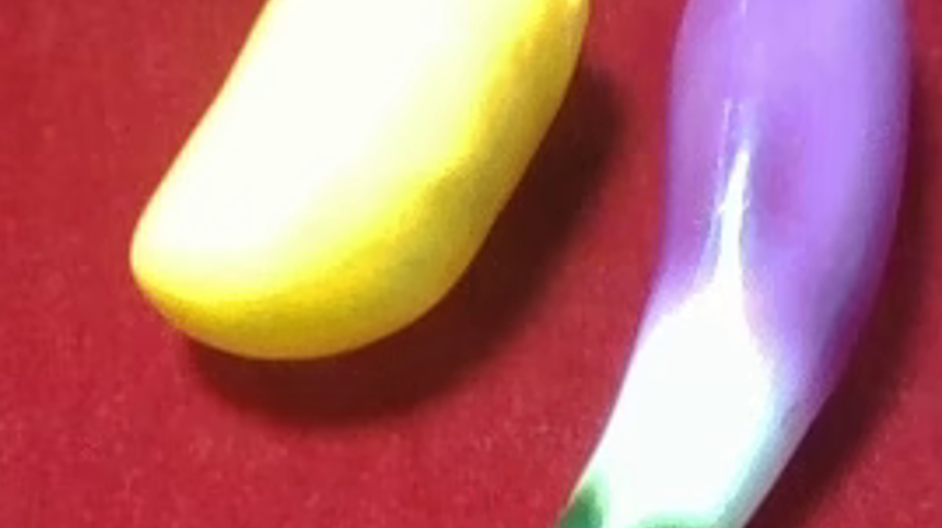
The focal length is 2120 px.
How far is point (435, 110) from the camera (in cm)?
41.5
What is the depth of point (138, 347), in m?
0.443
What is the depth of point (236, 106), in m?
0.421
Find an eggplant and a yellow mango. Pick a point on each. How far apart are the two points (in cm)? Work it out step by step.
Eggplant: at (789, 68), depth: about 42.8 cm
Yellow mango: at (344, 173), depth: about 40.8 cm
Difference across the image: about 9.2 cm
Depth difference = 42.8 - 40.8 = 2.0 cm
Distance = sqrt(difference across the image^2 + depth difference^2) = sqrt(9.2^2 + 2.0^2) = 9.4 cm
